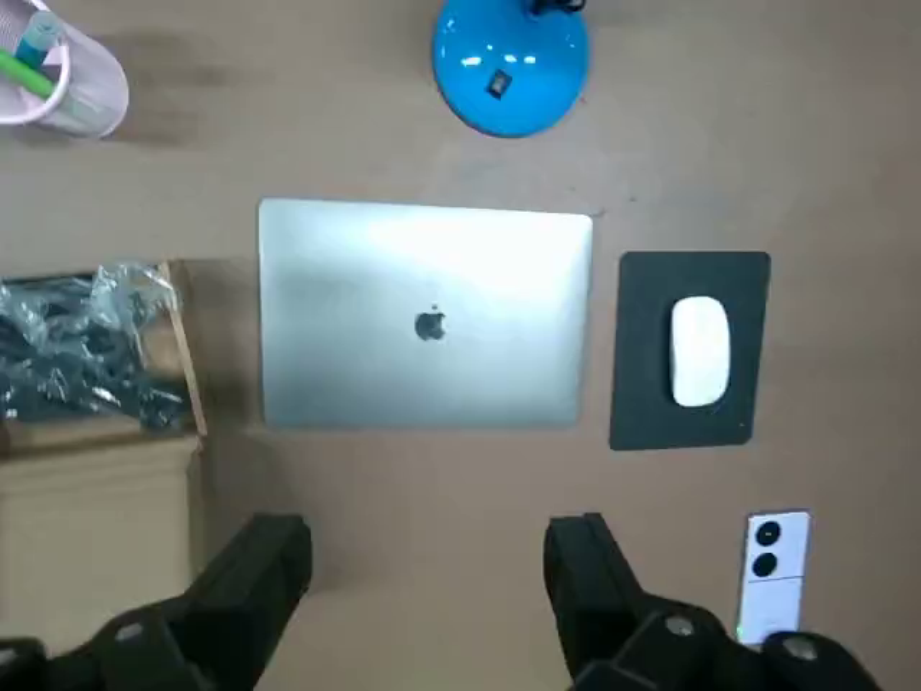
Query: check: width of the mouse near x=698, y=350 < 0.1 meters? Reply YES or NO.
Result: YES
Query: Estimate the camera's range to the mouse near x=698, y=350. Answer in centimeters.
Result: 54.9
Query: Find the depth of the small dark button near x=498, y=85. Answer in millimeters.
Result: 464
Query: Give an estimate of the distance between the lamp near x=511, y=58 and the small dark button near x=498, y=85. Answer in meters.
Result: 0.047
